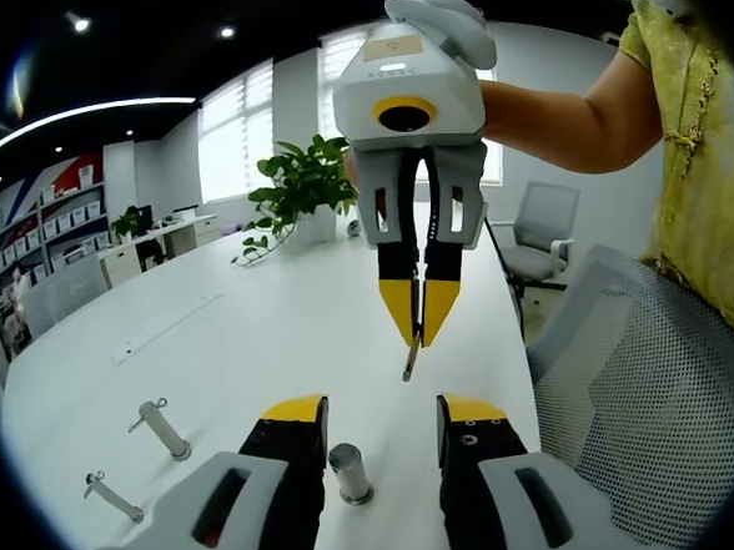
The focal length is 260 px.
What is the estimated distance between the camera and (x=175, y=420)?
0.649ft

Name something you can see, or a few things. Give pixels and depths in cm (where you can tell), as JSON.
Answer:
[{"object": "potted plant", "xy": [302, 185], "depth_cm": 71.6}, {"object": "grey mesh chair", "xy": [659, 400]}, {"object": "bare upright metal pin", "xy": [350, 474], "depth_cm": 11.9}]

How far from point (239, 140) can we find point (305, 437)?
12.336 ft

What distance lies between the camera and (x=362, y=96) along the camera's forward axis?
89mm

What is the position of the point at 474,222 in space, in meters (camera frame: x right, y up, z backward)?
(0.061, 0.030, -0.139)

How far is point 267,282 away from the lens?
1.845 feet

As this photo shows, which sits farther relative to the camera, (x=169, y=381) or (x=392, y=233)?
(x=169, y=381)

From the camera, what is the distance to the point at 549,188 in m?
1.405

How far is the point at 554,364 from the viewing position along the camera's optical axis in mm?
233

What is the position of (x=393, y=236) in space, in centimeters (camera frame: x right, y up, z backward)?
(1.6, 2.3, -15.5)

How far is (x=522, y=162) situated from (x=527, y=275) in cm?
115.8

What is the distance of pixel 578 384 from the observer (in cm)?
18.0

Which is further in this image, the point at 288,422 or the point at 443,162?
the point at 443,162

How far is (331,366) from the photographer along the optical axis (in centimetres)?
29.4

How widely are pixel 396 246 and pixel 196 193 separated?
4515 mm

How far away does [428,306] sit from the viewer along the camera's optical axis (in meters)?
0.153

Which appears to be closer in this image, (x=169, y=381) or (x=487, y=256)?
(x=169, y=381)

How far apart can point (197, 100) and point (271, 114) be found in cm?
180.7
